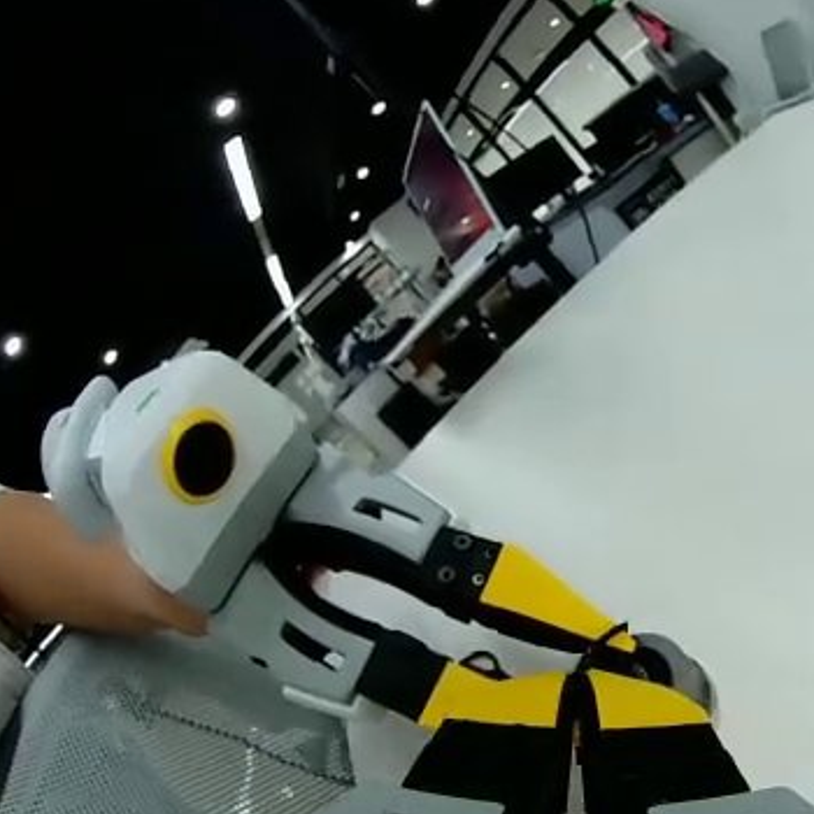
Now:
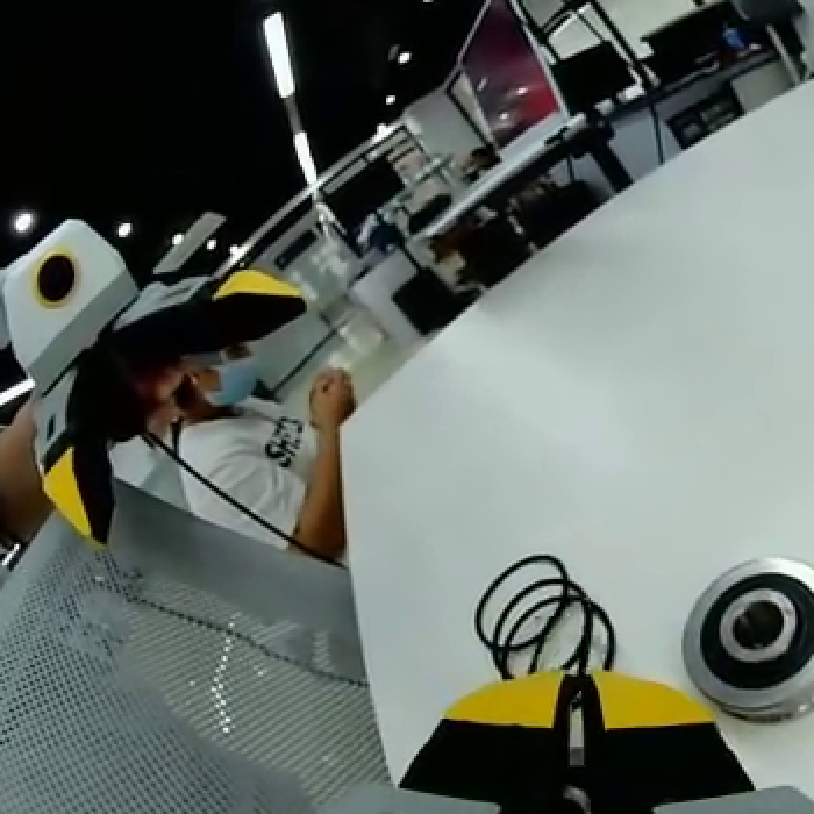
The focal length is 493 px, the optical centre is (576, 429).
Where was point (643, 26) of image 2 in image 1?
[584, 114]
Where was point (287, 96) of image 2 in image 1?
[255, 219]
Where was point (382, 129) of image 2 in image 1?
[350, 246]
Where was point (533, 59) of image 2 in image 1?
[464, 179]
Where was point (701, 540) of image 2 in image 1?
[617, 609]
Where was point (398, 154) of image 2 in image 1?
[368, 271]
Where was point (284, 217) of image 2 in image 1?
[265, 341]
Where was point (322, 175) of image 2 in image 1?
[297, 297]
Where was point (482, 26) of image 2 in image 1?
[417, 149]
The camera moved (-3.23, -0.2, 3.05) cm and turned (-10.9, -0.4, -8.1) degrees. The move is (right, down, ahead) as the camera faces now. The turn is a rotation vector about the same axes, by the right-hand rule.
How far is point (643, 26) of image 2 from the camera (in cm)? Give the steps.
Same point in image 1: (584, 114)
Lens distortion: too large to triangulate
Estimated depth ≈ 287.9 cm
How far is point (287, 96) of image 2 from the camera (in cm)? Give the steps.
Same point in image 1: (255, 219)
Lens distortion: too large to triangulate
Estimated depth ≈ 242.1 cm
